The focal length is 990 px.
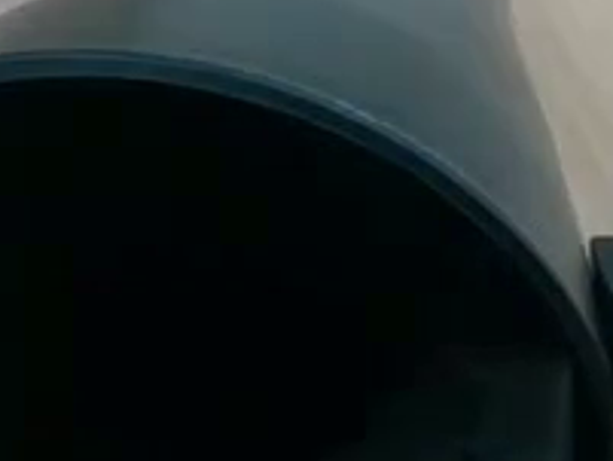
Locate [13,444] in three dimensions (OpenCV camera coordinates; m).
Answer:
(-0.032, 0.024, 0.126)

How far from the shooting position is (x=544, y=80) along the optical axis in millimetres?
282

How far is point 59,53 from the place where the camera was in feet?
0.246

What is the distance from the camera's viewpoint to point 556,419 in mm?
67

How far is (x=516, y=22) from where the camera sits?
11.18 inches

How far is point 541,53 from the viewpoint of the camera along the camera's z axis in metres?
0.283

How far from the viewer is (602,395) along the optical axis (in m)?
0.081

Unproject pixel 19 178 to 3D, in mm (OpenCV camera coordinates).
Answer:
(-36, -7, 138)

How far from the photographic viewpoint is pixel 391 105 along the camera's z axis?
78 mm

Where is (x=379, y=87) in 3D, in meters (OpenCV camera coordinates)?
(0.006, -0.012, 0.080)

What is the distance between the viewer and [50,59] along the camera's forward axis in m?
0.075

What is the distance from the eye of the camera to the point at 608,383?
0.082 m
